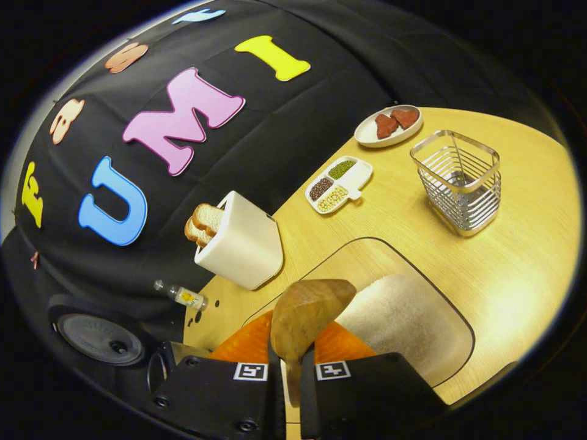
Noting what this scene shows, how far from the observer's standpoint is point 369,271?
25.8 cm

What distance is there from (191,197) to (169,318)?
2.315ft

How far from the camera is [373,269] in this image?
0.834 feet

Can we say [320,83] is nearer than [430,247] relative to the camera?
No

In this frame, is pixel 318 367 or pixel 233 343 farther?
pixel 233 343

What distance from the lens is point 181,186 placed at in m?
0.56

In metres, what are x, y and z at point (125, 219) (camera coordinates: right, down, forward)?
(-0.613, -0.009, 0.522)

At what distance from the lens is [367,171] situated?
37.7cm

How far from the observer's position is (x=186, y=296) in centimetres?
52.9

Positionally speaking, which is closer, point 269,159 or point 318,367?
point 318,367

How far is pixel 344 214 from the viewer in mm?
372

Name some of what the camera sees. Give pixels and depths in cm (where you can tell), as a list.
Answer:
- clear glass dish (450,314)
- square silver wire chopstick holder (458,181)
- light brown wooden spoon (307,314): 8.5 cm

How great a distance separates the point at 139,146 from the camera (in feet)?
1.49

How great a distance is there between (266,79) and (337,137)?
1.174ft

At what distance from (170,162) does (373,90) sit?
33.93 inches

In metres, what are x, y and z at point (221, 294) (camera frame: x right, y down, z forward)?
(-0.234, 0.274, 0.564)

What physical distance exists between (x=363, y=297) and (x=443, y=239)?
13.4 centimetres

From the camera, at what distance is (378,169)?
37.2 centimetres
